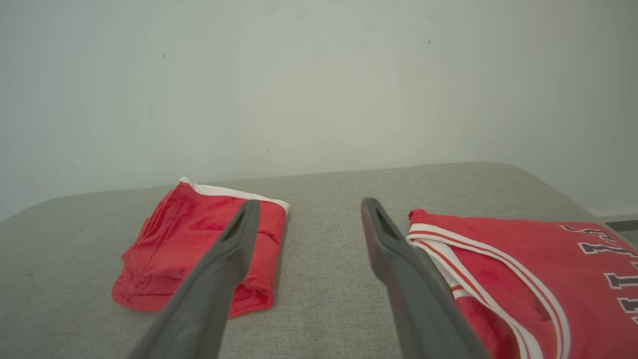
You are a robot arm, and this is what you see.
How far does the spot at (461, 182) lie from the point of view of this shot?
approx. 0.396 meters
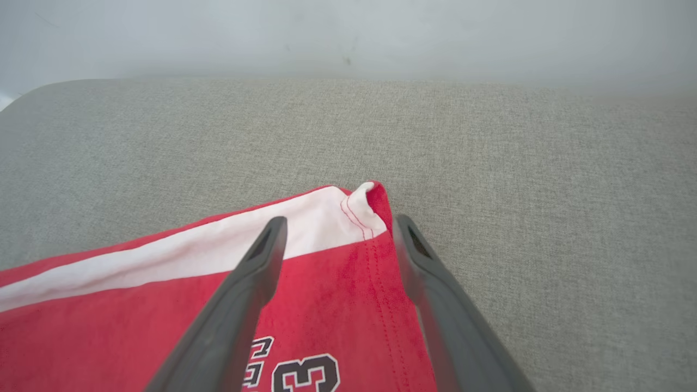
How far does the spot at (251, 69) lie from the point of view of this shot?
approx. 0.433 meters
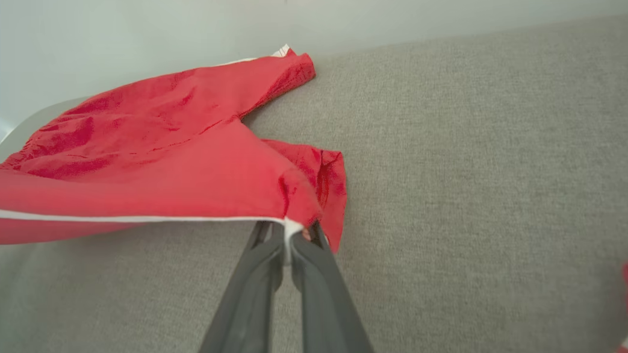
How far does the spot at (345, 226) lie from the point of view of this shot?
approx. 0.183 meters
